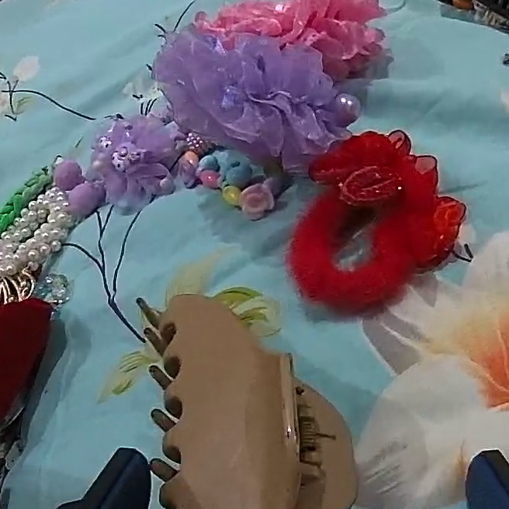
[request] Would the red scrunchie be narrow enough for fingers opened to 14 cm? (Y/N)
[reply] Y.
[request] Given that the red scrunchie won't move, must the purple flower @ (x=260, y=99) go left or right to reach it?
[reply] right
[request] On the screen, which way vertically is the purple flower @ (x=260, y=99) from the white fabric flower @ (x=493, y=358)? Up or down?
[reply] up
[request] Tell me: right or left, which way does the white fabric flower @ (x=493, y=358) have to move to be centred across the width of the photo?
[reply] left
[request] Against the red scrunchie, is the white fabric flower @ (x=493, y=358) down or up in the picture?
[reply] down
